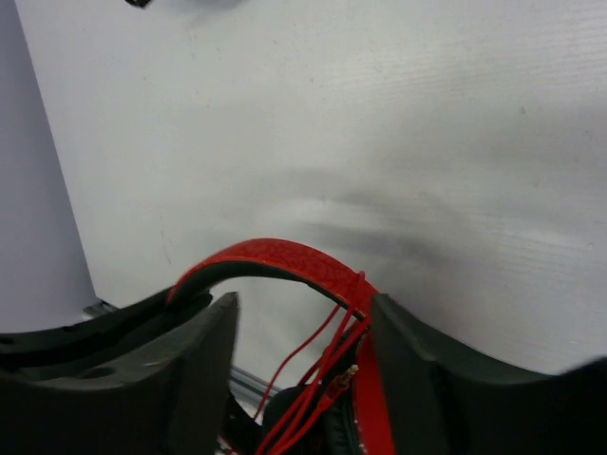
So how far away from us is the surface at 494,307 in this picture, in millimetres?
Approximately 231mm.
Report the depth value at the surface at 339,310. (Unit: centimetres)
31.3cm.
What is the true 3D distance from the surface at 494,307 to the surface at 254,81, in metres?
Somewhere around 0.242m.
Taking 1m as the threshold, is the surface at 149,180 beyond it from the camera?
no
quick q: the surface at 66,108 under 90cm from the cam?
yes
